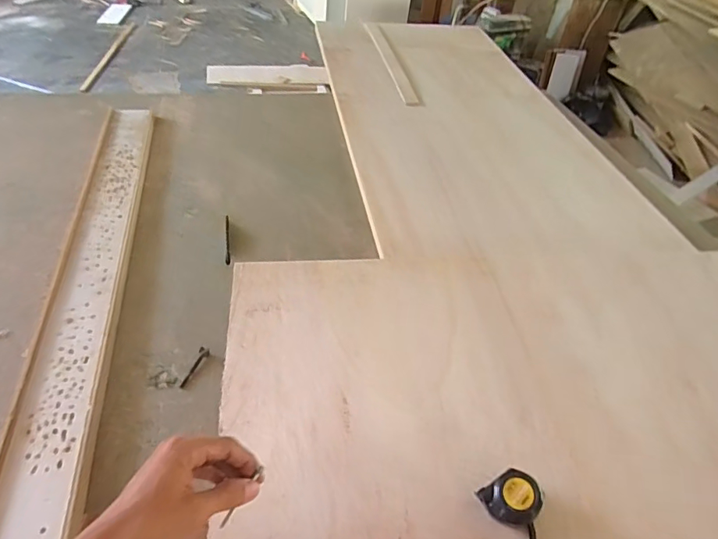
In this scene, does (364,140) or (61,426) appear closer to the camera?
(61,426)

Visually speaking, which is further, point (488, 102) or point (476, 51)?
point (476, 51)

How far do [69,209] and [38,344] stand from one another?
13.01 inches

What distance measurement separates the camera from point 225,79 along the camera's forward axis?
2605 millimetres

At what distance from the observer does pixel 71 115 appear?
1.234m

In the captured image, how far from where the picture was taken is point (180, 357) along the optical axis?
0.783m

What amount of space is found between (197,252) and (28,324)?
0.303 meters

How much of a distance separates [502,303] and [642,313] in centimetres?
23.9

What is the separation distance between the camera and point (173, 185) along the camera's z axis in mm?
1086

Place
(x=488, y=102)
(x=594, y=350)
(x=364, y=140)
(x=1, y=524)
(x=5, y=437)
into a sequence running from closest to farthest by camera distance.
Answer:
(x=1, y=524) < (x=5, y=437) < (x=594, y=350) < (x=364, y=140) < (x=488, y=102)

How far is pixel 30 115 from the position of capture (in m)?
1.217

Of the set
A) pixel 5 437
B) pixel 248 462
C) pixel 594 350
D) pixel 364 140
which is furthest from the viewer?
pixel 364 140

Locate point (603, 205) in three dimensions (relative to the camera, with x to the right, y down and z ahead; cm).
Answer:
(53.4, -14.0, 104.1)

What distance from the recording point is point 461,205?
106.1cm

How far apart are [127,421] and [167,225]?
1.428 ft

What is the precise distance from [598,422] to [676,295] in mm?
327

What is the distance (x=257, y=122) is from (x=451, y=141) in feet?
1.776

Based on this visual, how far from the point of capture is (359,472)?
0.609 m

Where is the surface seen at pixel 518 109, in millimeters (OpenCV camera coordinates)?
(463, -463, 1386)

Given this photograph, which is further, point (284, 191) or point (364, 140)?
point (364, 140)

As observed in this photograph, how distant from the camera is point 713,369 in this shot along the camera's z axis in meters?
0.763

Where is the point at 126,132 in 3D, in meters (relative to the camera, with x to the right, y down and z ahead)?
(-0.583, -0.343, 1.195)

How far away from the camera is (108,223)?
0.961m
